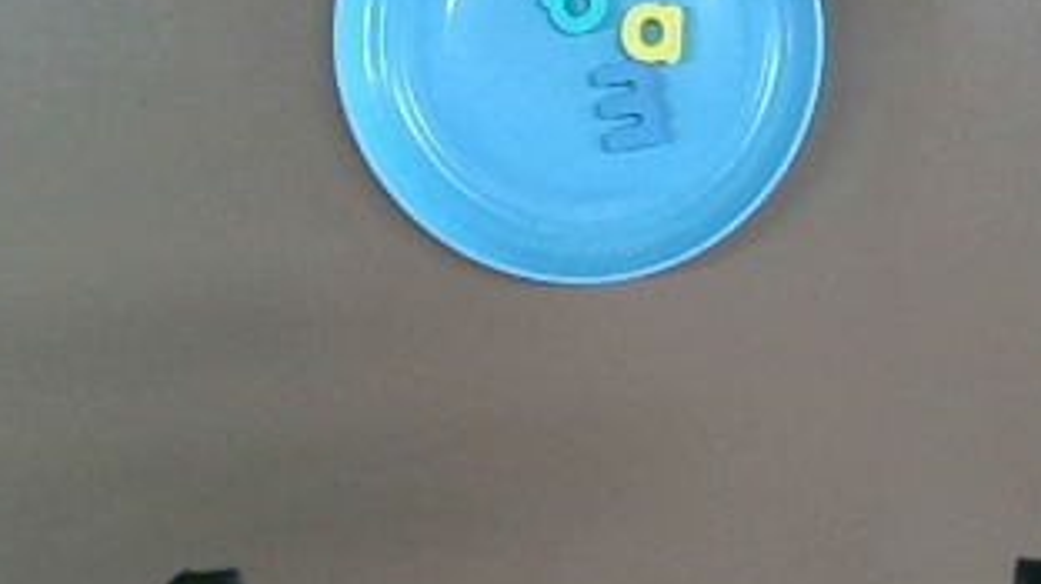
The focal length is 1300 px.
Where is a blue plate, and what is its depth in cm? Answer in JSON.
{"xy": [548, 171], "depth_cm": 54.4}
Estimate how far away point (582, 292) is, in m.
0.553
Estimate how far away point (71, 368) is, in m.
0.552
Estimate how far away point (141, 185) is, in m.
0.548
